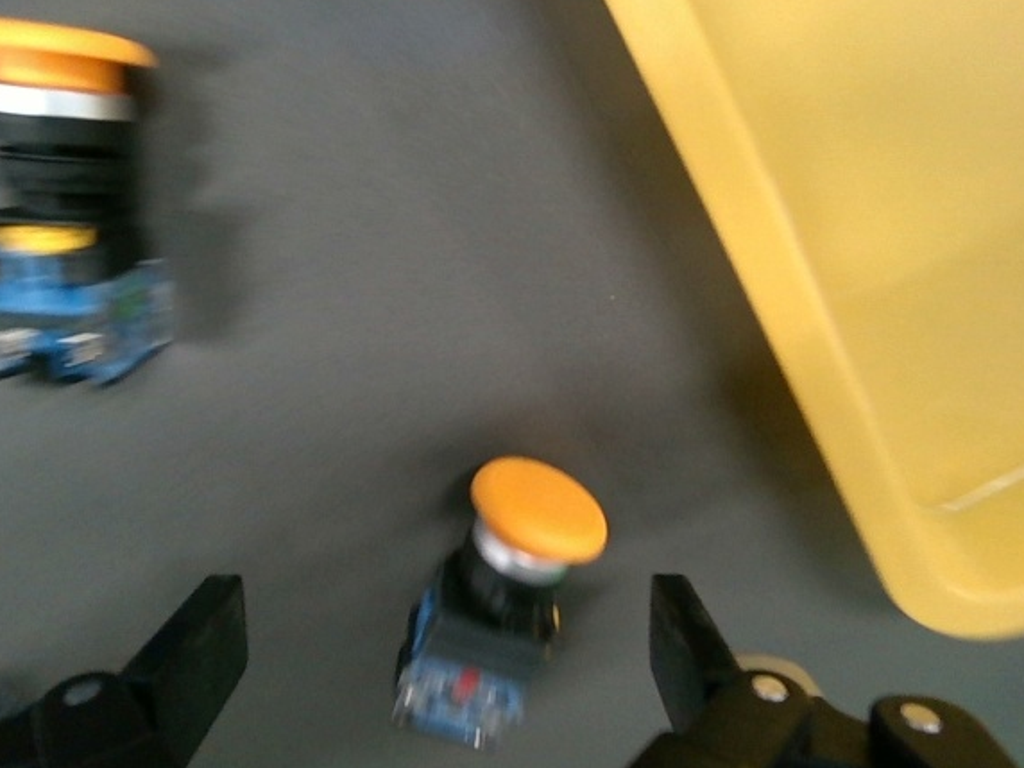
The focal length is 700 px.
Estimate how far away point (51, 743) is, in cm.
9.3
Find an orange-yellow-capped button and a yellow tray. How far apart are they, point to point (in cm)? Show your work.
Orange-yellow-capped button: at (536, 509), depth ~ 18.0 cm
Yellow tray: at (845, 76), depth ~ 18.0 cm
Gap in the image plane ~ 13.9 cm
Depth gap = 18.0 - 18.0 = 0.0 cm
Distance = sqrt(gap in the image plane**2 + depth gap**2) = sqrt(13.9**2 + 0.0**2) = 13.9 cm
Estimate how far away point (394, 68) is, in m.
0.174
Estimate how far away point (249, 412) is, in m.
0.198
